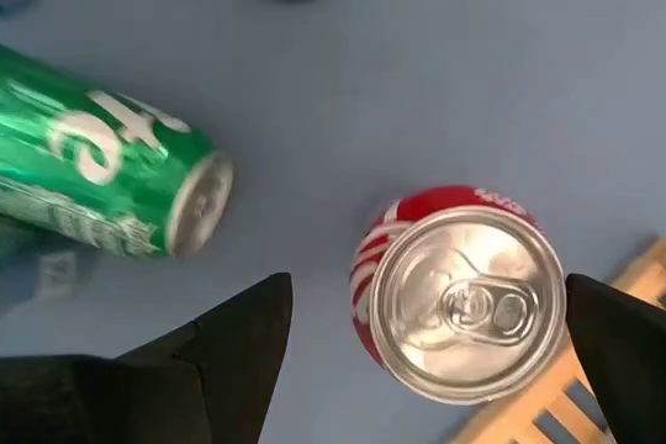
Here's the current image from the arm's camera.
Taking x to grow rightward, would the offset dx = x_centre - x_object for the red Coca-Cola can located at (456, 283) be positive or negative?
negative
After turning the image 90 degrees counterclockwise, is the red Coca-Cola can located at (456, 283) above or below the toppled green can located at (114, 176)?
above
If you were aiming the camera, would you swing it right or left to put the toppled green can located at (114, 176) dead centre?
left
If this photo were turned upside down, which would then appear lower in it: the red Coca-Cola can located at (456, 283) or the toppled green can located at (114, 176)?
the toppled green can
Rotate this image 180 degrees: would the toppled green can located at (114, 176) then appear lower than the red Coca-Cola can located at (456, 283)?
yes
